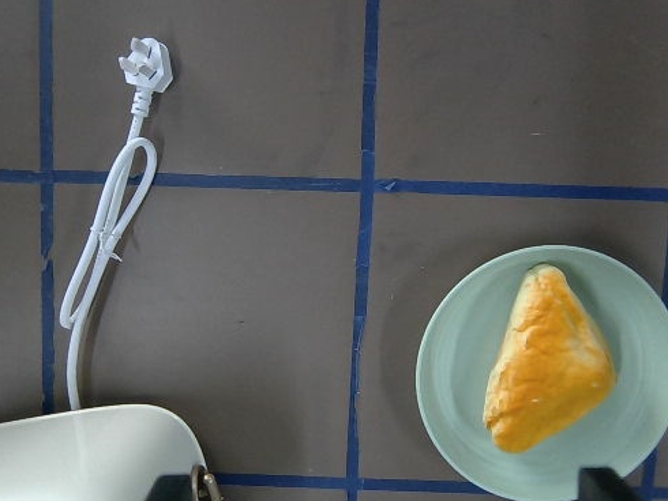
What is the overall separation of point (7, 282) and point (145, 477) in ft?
0.658

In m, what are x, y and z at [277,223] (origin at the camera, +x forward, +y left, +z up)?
(0.484, 0.043, 0.020)

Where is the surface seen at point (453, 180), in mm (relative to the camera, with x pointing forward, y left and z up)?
(478, -91, 53)

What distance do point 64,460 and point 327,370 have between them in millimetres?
196

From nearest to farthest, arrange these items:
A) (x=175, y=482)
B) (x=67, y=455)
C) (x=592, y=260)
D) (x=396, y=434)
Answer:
1. (x=175, y=482)
2. (x=67, y=455)
3. (x=592, y=260)
4. (x=396, y=434)

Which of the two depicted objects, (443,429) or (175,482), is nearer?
(175,482)

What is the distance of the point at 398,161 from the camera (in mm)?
477

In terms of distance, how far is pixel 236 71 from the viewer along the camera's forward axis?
0.471 meters

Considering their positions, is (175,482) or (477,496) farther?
(477,496)

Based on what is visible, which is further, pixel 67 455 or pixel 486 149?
pixel 486 149

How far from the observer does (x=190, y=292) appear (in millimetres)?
492

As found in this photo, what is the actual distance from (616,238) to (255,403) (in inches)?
12.14

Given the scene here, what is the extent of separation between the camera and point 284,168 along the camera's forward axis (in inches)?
18.87

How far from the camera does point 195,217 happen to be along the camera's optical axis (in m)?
0.485

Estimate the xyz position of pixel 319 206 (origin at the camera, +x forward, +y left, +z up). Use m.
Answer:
(0.482, 0.011, 0.034)

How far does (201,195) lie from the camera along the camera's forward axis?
0.483m

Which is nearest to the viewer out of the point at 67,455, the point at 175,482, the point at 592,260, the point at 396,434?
the point at 175,482

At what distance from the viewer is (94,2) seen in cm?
46.7

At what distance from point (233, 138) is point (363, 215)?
0.114 m

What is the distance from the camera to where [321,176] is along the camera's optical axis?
0.479 meters

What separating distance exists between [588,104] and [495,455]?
0.910ft

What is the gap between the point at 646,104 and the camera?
1.535 ft
